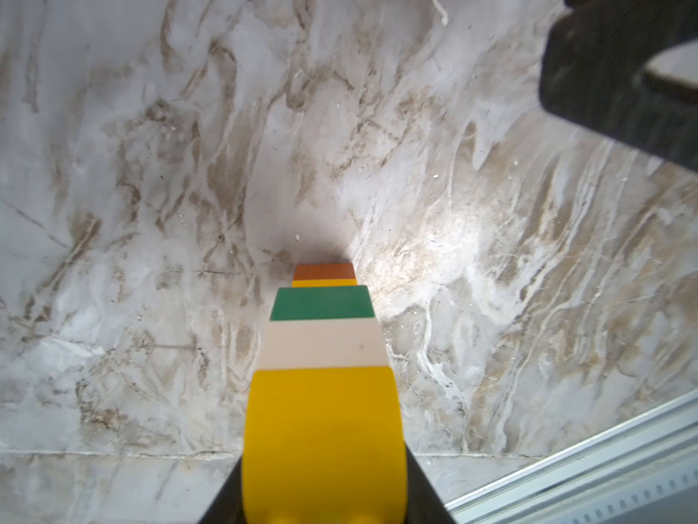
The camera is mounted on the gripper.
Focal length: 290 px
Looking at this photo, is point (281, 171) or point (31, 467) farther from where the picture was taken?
point (31, 467)
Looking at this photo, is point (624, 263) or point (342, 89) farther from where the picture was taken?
point (624, 263)
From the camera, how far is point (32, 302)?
151mm
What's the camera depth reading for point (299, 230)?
155mm
